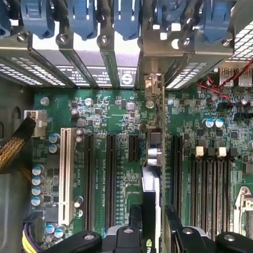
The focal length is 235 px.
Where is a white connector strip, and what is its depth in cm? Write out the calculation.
Pixel: (67, 175)
Edge pixels: (65, 224), (67, 128)
Size in the image = √((67 − 65)² + (224 − 128)²) = 96 px
True size ≈ 8.6 cm
Distance from the camera = focal length × true size ÷ size in the image = 235 × 8.6 ÷ 96 = 21.1 cm
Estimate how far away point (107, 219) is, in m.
0.220
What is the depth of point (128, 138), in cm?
22.0
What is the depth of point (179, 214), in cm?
21.9
